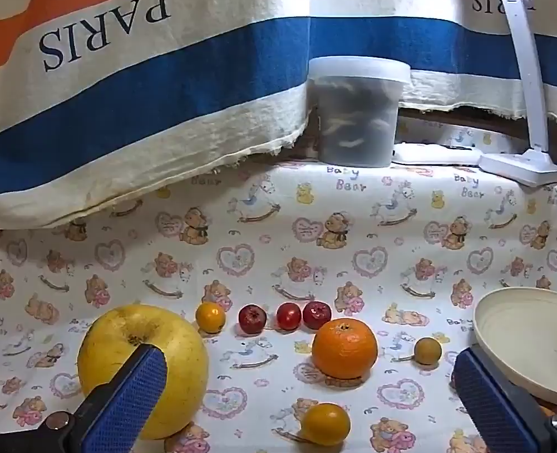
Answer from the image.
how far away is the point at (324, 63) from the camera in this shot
It's 296 millimeters away.
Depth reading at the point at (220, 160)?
273 millimeters.
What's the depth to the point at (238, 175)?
The depth is 309 millimeters.
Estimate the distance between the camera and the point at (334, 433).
Depth: 173 millimeters.
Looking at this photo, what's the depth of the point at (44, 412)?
About 185 millimeters from the camera.
